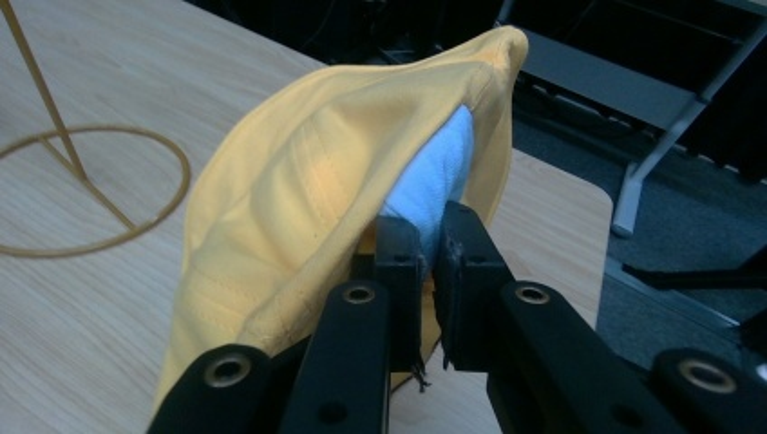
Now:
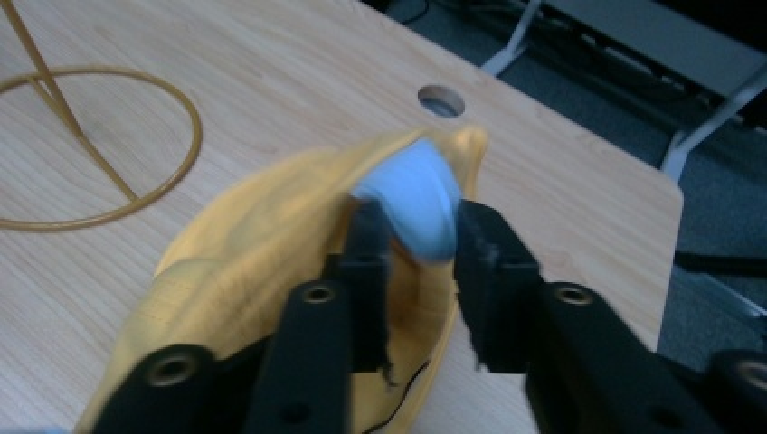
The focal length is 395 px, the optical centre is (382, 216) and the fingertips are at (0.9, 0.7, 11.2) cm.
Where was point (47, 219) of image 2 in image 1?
[56, 247]
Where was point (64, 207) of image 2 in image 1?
[70, 237]
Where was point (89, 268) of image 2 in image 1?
[94, 285]
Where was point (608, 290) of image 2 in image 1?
[558, 287]
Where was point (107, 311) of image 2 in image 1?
[111, 318]
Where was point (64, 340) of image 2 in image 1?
[73, 344]
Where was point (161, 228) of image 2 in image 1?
[158, 251]
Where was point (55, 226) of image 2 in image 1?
[63, 253]
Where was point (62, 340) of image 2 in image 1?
[72, 344]
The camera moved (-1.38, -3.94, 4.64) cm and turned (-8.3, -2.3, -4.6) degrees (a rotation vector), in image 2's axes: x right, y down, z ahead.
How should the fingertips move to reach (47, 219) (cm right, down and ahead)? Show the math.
Match in image 1: (56, 247)
Lens distortion: small
With the camera's turn undone = (56, 247) rotated by (8.3, 2.3, 4.6) degrees = (82, 165)
Shift in y = 165 - 219 = -54 px
Pixels from centre = 165 - 216 = -51 px
Depth = (focal length * move down - pixels from centre * move ahead) / shift = (395 * (-3.94) - (-51) * 4.64) / (-54) = (-1556.3 - (-236.64)) / (-54) = -1319.66 / (-54) = 24.4 cm
Right of the camera ~ -20.9 cm
Down from the camera ~ 0.2 cm
From the fingertips = (right, down, depth) - fingertips = (-20.9, 0.2, 24.4) - (0.9, 0.7, 11.2) = (-21.8, -0.5, 13.2) cm
If I closed now, would that point be between the fingertips? no
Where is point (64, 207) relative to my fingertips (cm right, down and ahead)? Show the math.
Match in image 1: (70, 237)
Lens distortion: small
With the camera's turn undone = (70, 237) rotated by (8.3, 2.3, 4.6) degrees = (94, 156)
Shift in y = 156 - 207 = -51 px
Pixels from centre = 156 - 216 = -60 px
Depth = (focal length * move down - pixels from centre * move ahead) / shift = (395 * (-3.94) - (-60) * 4.64) / (-51) = (-1556.3 - (-278.4)) / (-51) = -1277.9 / (-51) = 25.1 cm
Right of the camera ~ -20.5 cm
Down from the camera ~ -0.6 cm
From the fingertips = (right, down, depth) - fingertips = (-20.5, -0.6, 25.1) - (0.9, 0.7, 11.2) = (-21.4, -1.3, 13.9) cm
If I closed now, would that point be between the fingertips? no
